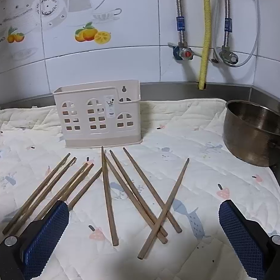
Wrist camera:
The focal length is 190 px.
(1) What's the distance from my viewpoint to the surface at <66, 10> (cm)?
Solution: 39.0 centimeters
(2) Which sits in front relative to the camera, the holder near <98, 112> or the steel saucepan near <259, 132>?
Solution: the steel saucepan
(3) What's the camera depth reading for the surface at <134, 247> (cm)?
Solution: 21.3 centimeters
(4) Tell me the distance from the viewpoint to the surface at <175, 248>. [cm]
Solution: 20.8 centimeters
